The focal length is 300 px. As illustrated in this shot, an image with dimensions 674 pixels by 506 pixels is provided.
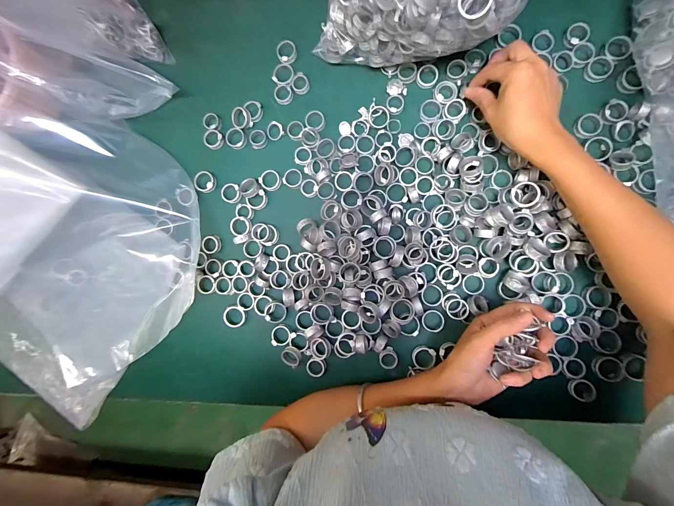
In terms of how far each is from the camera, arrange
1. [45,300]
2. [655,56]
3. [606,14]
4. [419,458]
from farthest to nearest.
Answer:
[45,300] > [606,14] > [655,56] > [419,458]

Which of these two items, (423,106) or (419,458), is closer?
(419,458)

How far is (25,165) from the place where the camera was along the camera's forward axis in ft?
1.17

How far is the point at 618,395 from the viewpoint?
1.106 feet

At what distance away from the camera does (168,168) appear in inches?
15.96

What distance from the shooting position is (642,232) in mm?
259

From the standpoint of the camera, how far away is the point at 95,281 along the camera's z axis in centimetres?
42.5

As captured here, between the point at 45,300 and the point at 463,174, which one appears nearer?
the point at 463,174

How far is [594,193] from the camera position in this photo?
0.911 feet

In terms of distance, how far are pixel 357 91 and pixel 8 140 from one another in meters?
0.42

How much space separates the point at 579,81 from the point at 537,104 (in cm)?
12.6

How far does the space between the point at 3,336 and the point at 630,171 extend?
859mm

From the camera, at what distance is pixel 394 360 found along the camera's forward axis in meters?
0.37

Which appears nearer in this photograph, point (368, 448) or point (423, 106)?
point (368, 448)

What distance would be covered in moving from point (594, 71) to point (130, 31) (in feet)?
1.98

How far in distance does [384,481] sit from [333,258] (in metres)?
0.24

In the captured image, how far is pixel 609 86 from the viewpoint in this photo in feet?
1.17

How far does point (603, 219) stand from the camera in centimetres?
27.7

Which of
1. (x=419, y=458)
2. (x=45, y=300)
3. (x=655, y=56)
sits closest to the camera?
(x=419, y=458)

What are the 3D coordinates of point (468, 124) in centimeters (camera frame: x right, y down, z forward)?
(16.3, -15.9, 37.3)

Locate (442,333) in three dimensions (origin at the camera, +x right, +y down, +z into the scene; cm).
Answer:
(13.2, 10.0, 37.7)

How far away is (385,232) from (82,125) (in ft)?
1.34

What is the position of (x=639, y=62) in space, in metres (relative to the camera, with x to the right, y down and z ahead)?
(0.331, -0.209, 0.330)
